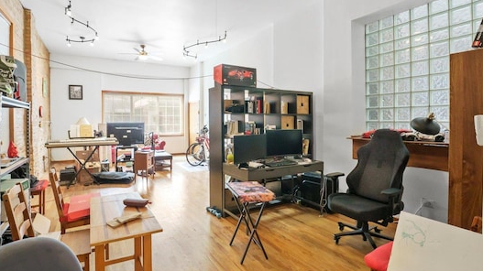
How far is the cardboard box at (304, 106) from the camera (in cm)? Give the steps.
Opposite edges: (302, 95), (302, 114)
Actual size ≈ 32.6 cm
Size in pixels = 114 − 95 = 19 px
Focal length ≈ 250 px
Distance from the camera = focal length × actual size ÷ size in pixels = 250 × 32.6 ÷ 19 = 428.9 cm
